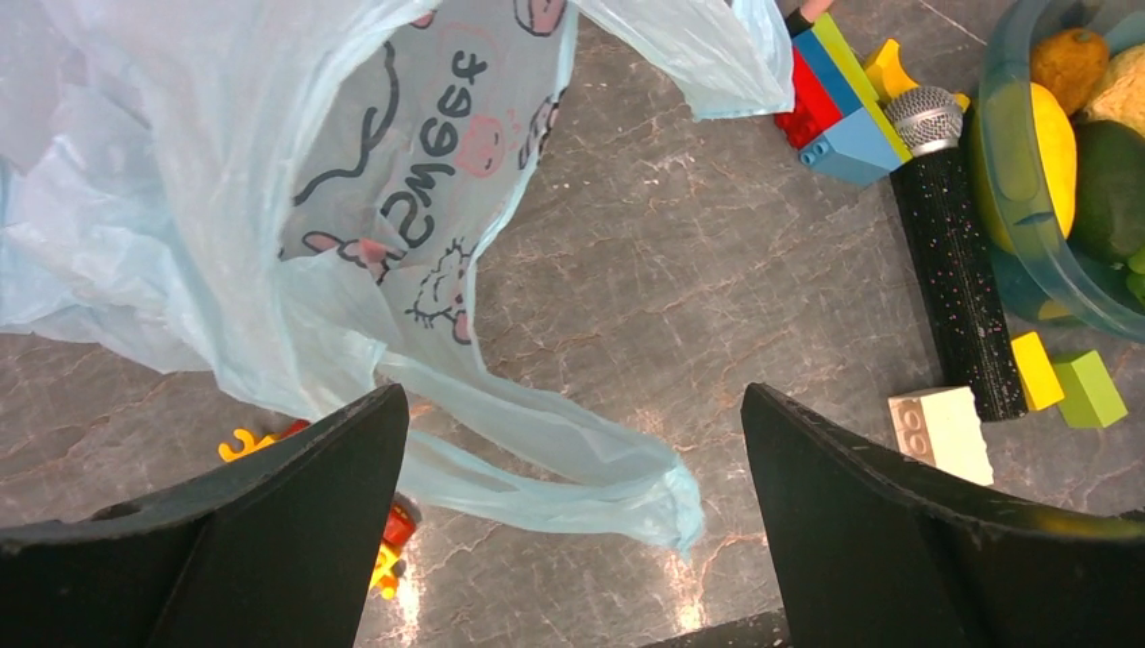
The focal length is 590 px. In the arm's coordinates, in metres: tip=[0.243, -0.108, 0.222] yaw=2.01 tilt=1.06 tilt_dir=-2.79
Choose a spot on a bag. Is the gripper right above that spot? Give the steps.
Bag: pixel (263, 181)
Spot straight below the gripper: (520, 415)
Offset right in the picture ≈ -0.092 m
Offset up in the picture ≈ 0.068 m
Picture right, in the arm's axes = (cos(yaw), sin(yaw)) = (cos(2.01), sin(2.01)) = (-0.425, 0.905)
Picture up, in the arm's axes = (-sin(yaw), cos(yaw)) = (-0.905, -0.425)
Move = offset right × picture right + offset up × picture up = -0.092 × (-0.425, 0.905) + 0.068 × (-0.905, -0.425) = (-0.022, -0.112) m
Goal = tip + move = (0.243, -0.108) + (-0.022, -0.112) = (0.221, -0.220) m
Distance to move = √((-0.022)² + (-0.112)²) = 0.114 m
Lined up (within 0.02 m)? 0.114 ≥ 0.02, so no
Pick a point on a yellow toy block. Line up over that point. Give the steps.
Yellow toy block: pixel (1036, 370)
Spot straight below the gripper: (520, 415)
Offset right in the picture ≈ 0.349 m
Offset up in the picture ≈ 0.030 m
Picture right, in the arm's axes = (cos(yaw), sin(yaw)) = (cos(2.01), sin(2.01)) = (-0.425, 0.905)
Picture up, in the arm's axes = (-sin(yaw), cos(yaw)) = (-0.905, -0.425)
Move = offset right × picture right + offset up × picture up = 0.349 × (-0.425, 0.905) + 0.030 × (-0.905, -0.425) = (-0.175, 0.303) m
Goal = tip + move = (0.243, -0.108) + (-0.175, 0.303) = (0.068, 0.195) m
Distance to move = √((-0.175)² + 0.303²) = 0.350 m
Already lined up (within 0.02 m)? 0.350 ≥ 0.02, so no
